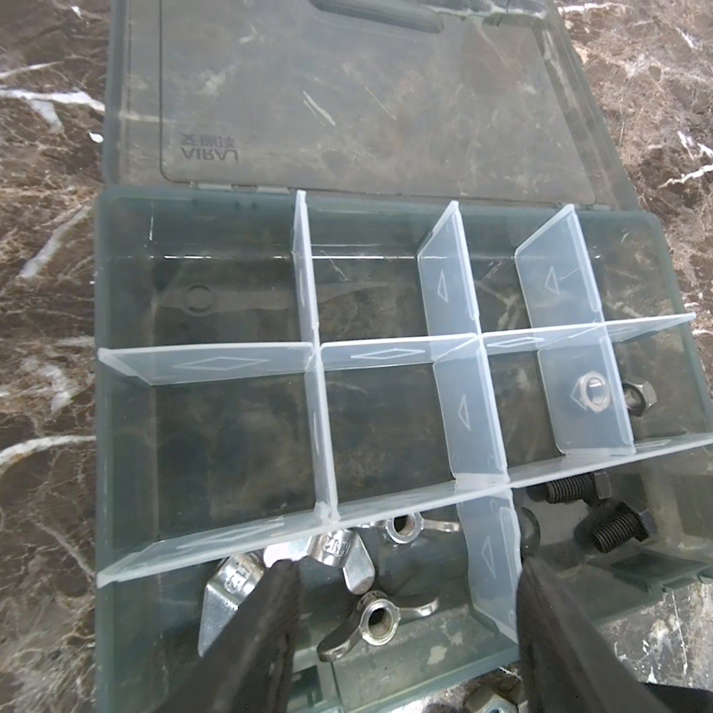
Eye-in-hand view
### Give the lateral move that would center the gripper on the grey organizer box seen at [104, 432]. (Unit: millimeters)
left by 102 mm

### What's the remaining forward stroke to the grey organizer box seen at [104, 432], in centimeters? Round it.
5 cm

